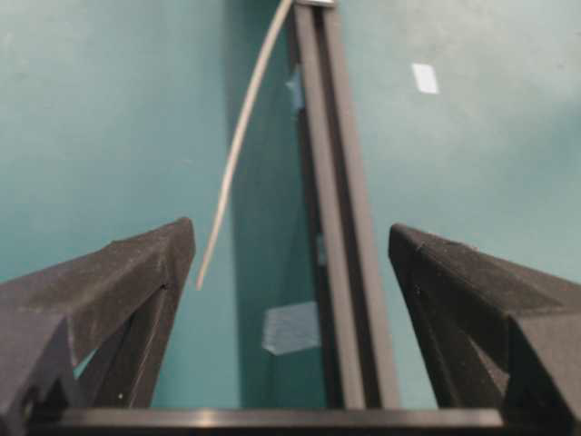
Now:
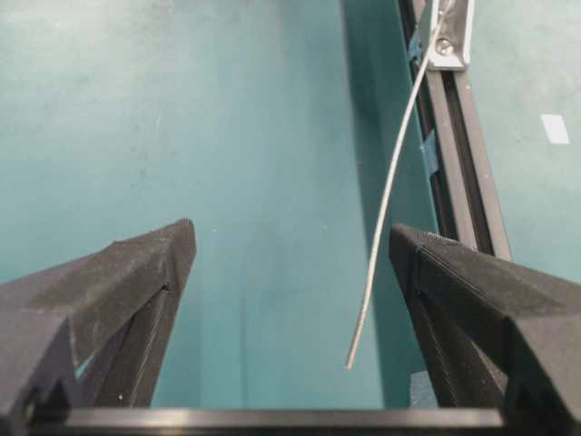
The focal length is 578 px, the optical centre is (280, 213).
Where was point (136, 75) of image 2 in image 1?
out of view
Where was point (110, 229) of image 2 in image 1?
out of view
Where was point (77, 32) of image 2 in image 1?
out of view
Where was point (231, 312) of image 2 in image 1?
[77, 246]
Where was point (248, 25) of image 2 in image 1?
out of view
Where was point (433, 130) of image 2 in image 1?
[298, 64]
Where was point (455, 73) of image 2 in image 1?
[324, 8]
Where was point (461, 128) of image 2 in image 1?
[327, 65]
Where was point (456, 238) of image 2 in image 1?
[313, 173]
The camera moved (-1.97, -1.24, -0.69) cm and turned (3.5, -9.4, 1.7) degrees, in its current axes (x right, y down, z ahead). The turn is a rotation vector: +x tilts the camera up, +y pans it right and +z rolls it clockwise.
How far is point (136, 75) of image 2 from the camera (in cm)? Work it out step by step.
Same point in image 1: out of view, so can't triangulate
Depth ≈ 29.1 cm
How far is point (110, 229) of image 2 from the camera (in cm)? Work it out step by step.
Same point in image 1: out of view, so can't triangulate
Depth ≈ 25.0 cm
